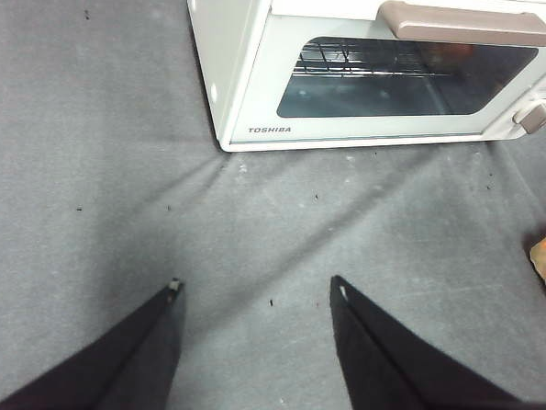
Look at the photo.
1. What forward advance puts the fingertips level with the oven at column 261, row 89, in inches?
8.9 inches
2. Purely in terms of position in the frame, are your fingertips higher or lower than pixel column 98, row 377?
Higher
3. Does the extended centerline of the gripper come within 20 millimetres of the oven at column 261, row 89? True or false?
False
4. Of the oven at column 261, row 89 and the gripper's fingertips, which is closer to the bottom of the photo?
The gripper's fingertips
